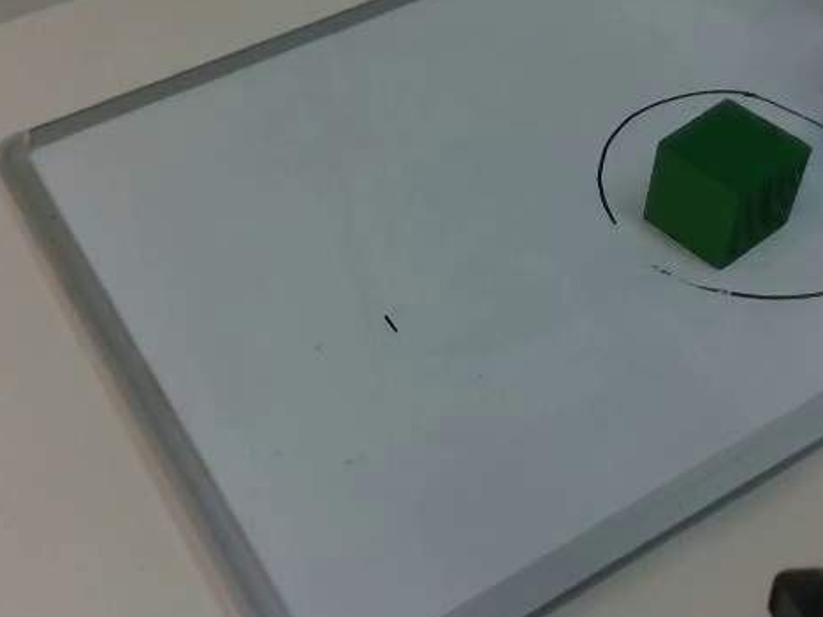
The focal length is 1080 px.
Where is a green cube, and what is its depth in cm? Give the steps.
Position in the image: (727, 181)
Endpoints: (683, 247), (761, 117)
Size in pixels = √((761 - 683)² + (247 - 117)²) = 152 px
Actual size ≈ 6.8 cm
Distance = focal length · actual size / size in pixels = 1080 · 6.8 / 152 = 48.3 cm
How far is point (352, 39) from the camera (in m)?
0.653
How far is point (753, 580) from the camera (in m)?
0.416
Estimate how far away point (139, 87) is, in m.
0.637
